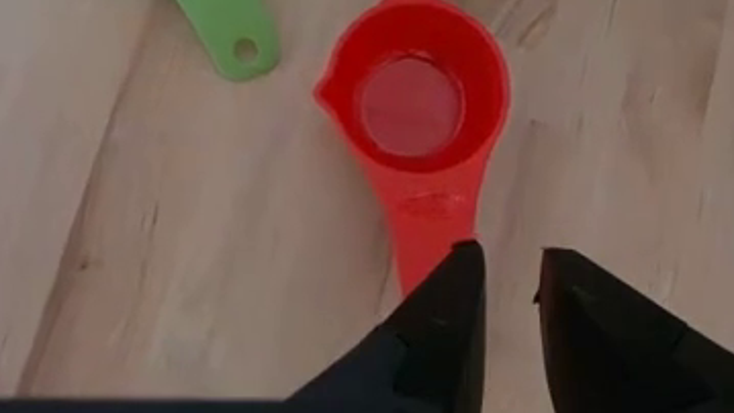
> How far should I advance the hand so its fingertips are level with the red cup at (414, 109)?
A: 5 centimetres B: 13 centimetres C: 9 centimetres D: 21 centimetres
D
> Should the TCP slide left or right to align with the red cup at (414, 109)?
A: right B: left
B
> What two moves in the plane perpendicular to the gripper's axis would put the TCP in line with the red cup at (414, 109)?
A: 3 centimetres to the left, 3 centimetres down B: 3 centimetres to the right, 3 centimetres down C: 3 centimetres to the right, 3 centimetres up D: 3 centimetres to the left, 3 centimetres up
A
